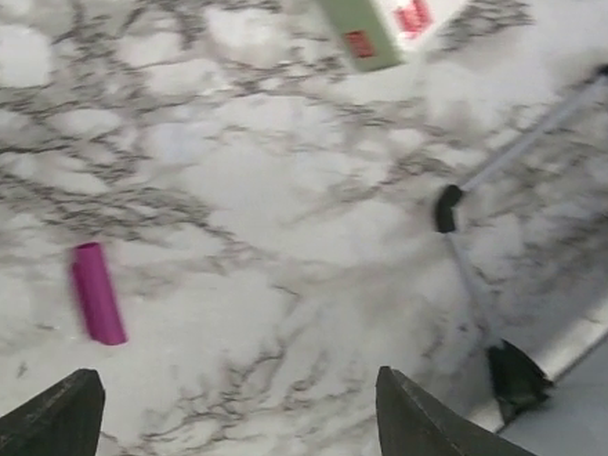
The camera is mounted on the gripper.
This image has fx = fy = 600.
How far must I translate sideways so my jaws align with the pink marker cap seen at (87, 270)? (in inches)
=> left 2.4
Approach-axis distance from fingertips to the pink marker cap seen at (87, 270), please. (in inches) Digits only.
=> 3.1
